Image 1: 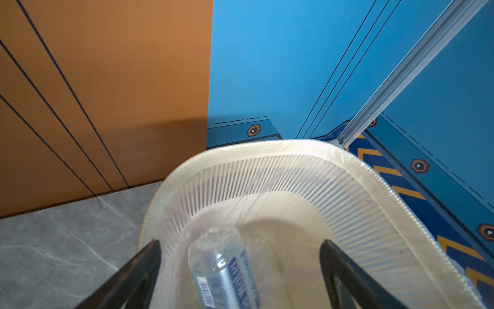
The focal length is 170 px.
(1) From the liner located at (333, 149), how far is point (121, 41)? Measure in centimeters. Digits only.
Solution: 30.5
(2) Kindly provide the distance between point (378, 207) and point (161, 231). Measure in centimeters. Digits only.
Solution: 22.5
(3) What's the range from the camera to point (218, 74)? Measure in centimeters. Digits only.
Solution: 31.8
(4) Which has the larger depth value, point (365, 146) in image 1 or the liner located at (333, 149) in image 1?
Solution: point (365, 146) in image 1
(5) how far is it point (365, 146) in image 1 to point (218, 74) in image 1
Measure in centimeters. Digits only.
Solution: 64.7
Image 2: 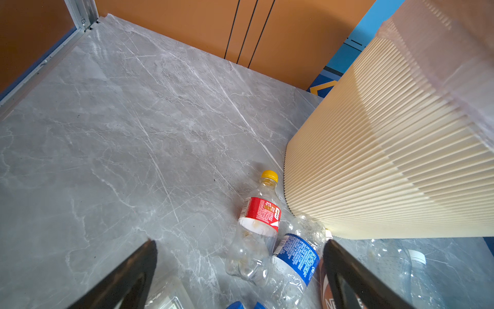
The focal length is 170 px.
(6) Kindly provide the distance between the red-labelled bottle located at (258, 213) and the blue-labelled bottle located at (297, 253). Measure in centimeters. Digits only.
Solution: 7.7
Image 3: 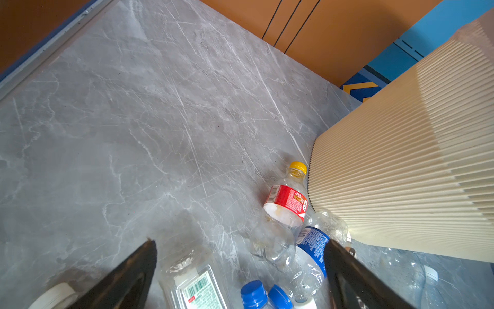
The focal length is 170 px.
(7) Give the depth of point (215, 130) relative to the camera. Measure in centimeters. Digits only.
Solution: 31.3
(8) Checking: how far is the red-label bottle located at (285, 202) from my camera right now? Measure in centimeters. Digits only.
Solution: 25.0
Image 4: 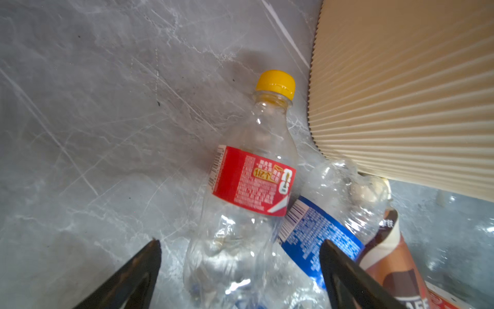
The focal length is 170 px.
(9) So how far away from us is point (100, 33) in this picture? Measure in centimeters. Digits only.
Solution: 14.0
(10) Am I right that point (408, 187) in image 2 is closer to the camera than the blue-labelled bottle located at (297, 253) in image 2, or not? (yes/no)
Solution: Yes.
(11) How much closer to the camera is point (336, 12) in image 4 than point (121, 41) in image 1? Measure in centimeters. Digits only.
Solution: 8.1
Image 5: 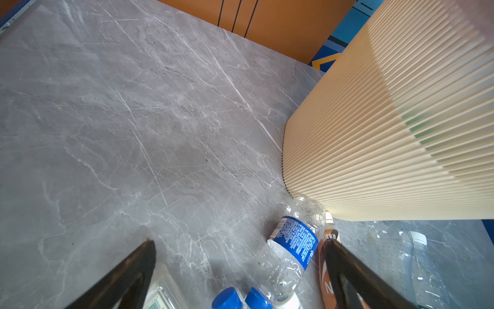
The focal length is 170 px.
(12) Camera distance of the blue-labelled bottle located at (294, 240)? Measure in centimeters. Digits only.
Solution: 22.8
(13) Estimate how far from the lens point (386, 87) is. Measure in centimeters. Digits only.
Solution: 15.7
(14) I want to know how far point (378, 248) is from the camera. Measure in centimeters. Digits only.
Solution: 32.2
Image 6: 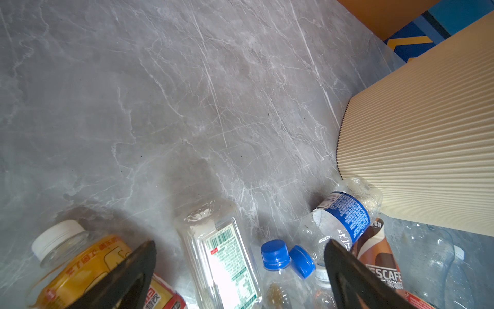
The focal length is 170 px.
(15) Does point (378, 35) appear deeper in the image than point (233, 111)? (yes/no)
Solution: Yes.
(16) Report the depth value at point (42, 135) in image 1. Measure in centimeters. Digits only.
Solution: 28.0
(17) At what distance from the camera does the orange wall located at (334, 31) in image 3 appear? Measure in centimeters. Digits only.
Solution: 42.1
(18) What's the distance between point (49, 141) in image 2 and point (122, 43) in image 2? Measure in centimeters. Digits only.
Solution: 24.8
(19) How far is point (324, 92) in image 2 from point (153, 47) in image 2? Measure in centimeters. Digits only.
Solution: 50.4
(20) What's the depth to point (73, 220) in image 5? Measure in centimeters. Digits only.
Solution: 20.3
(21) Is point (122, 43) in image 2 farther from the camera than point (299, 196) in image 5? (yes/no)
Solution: Yes.
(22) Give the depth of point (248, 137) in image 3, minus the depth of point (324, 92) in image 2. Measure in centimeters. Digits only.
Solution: -22.7
